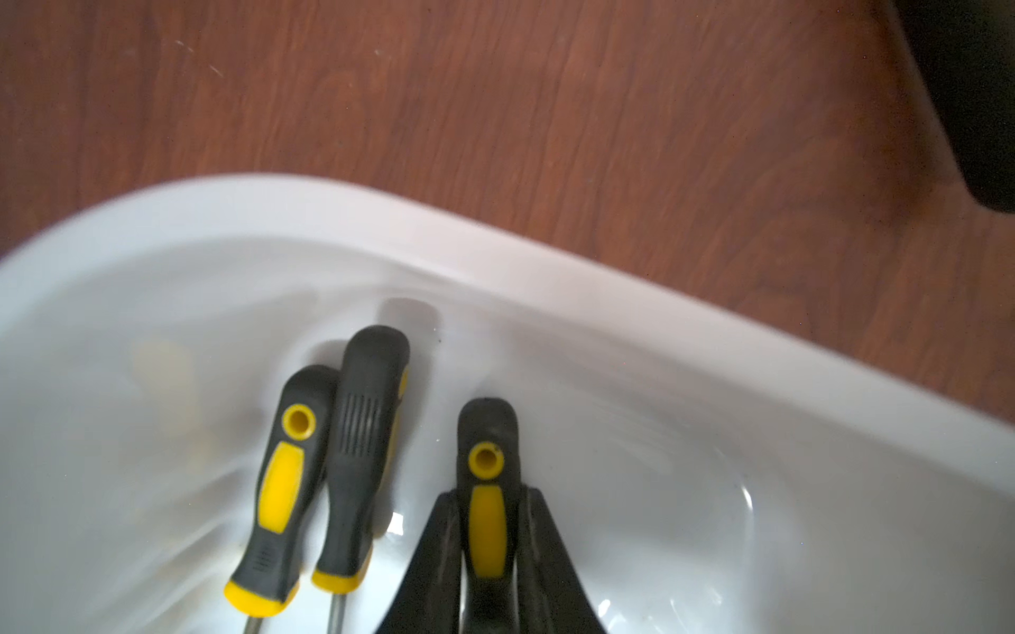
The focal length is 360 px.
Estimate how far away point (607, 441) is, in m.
0.099
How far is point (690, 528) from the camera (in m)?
0.100
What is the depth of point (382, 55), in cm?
9.6
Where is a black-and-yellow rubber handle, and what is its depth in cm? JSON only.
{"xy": [262, 584], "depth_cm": 8.6}
